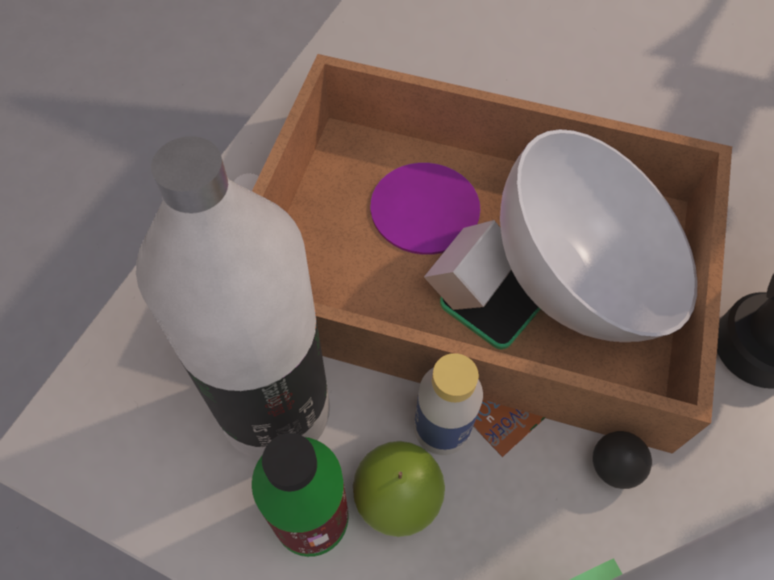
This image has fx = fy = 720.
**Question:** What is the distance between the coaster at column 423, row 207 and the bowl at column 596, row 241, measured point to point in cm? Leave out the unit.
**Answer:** 15.9

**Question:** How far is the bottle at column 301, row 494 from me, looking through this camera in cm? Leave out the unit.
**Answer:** 41.2

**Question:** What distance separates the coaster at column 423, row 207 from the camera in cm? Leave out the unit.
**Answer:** 66.9

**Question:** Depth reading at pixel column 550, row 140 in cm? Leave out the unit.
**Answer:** 58.0

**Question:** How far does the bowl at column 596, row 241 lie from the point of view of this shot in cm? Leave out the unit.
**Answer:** 63.4

